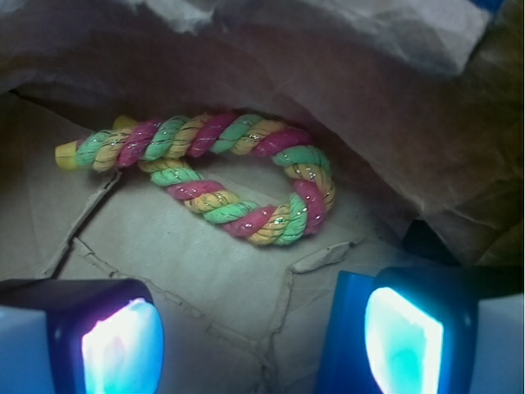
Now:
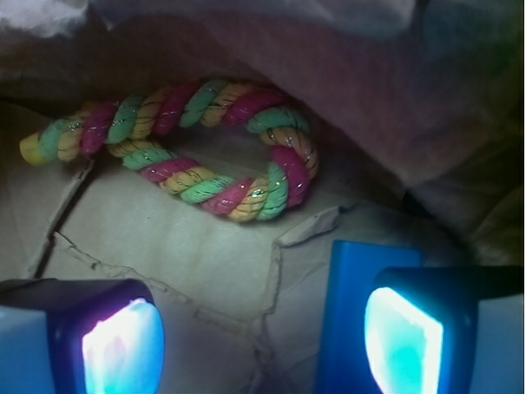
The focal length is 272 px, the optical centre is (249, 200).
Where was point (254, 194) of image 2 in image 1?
[276, 221]
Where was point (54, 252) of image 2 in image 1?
[71, 257]
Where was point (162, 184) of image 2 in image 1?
[187, 202]
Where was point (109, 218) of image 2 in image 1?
[130, 229]
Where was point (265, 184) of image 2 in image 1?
[287, 213]
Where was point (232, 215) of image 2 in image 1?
[252, 238]
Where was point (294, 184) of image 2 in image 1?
[313, 215]
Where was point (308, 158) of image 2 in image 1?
[327, 194]
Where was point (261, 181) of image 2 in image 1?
[283, 210]
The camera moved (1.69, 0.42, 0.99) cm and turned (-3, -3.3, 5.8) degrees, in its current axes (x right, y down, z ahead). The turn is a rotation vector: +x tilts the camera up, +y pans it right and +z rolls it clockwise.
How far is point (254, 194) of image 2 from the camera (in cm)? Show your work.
In image 1: (276, 221)
Lens distortion: small
With the camera's turn undone = (276, 221) rotated by (3, 3.3, -5.8) degrees = (293, 203)
Parallax in x = 293 − 254 = 39 px
Pixels from centre = 293 − 249 = 44 px
Depth = (focal length × move right − pixels from centre × move ahead) / parallax = (272 × 1.69 − 44 × 0.99) / 39 = (459.68 − 43.56) / 39 = 416.12 / 39 = 10.7 cm
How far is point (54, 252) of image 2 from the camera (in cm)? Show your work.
In image 1: (71, 257)
Lens distortion: too large to triangulate
Estimated depth ≈ 12.5 cm
